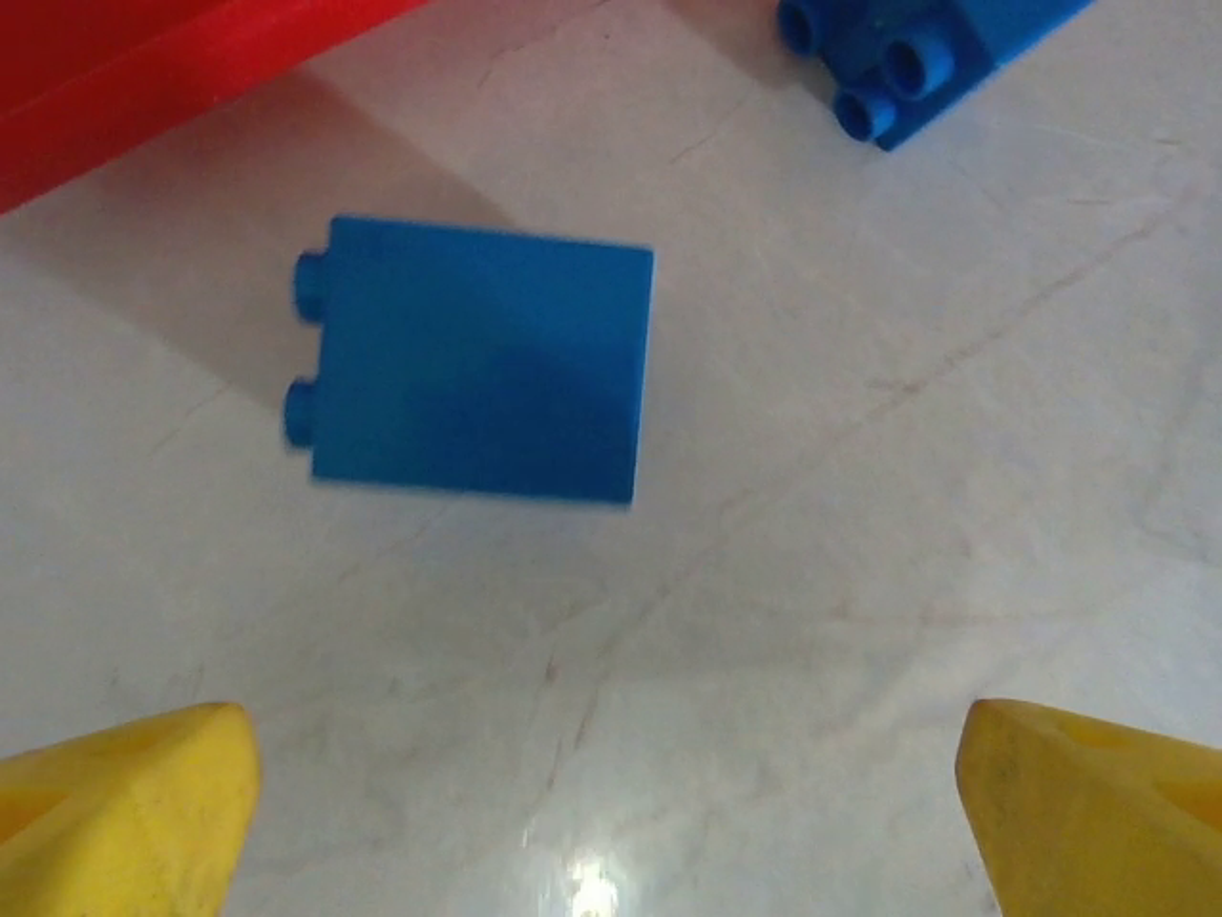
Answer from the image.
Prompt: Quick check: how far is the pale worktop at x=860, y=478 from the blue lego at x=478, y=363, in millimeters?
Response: Close to 70 mm.

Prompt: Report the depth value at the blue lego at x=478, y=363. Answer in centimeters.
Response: About 8.8 cm from the camera.

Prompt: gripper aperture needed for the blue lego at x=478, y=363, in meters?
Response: Approximately 0.038 m.

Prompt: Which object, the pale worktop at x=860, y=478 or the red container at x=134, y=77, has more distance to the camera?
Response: It would be the pale worktop.

